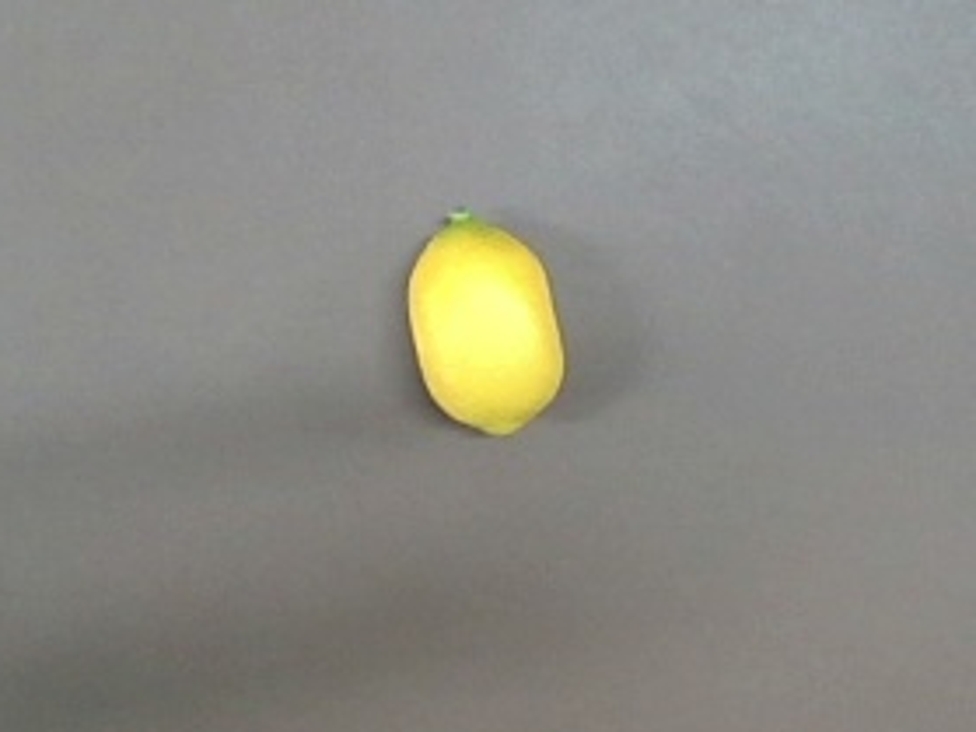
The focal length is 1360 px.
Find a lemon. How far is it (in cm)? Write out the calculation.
Position in the image: (481, 295)
Opposite edges: (461, 210), (506, 434)
Size in pixels = sqrt((506 - 461)^2 + (434 - 210)^2) = 228 px
Physical size: about 9.5 cm
Depth = focal length * physical size / size in pixels = 1360 * 9.5 / 228 = 56.7 cm
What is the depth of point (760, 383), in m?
0.598
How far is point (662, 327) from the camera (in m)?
0.594
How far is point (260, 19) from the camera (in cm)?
57.0
